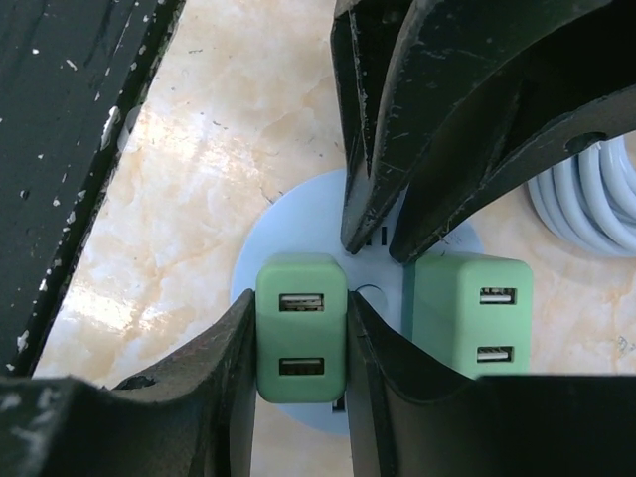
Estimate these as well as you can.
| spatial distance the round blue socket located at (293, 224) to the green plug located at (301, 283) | 5.8 cm |
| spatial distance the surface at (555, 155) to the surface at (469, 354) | 6.2 cm |
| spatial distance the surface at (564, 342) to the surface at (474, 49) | 19.8 cm |
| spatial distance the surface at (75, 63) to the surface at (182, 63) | 4.2 cm |
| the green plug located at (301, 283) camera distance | 11.9 cm |
